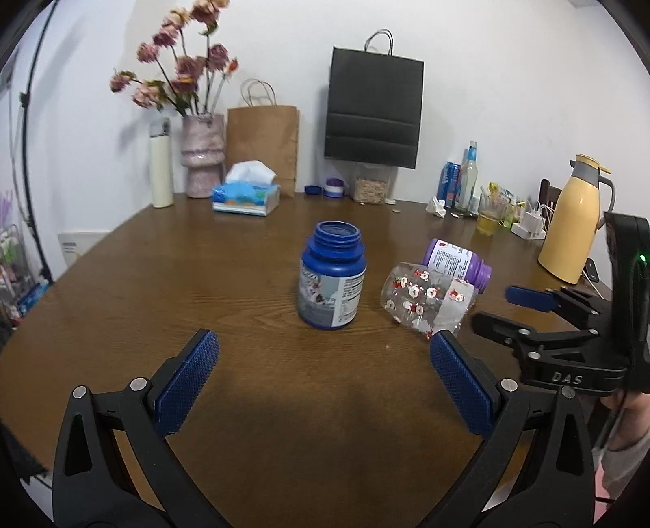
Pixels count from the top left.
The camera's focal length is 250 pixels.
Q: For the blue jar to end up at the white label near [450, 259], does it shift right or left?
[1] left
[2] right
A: 2
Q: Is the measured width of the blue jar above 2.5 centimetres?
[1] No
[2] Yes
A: 2
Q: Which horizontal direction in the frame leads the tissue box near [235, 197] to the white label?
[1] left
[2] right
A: 2
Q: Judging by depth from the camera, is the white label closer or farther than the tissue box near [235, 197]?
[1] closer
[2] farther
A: 1
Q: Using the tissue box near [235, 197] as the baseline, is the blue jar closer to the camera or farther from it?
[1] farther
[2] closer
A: 2
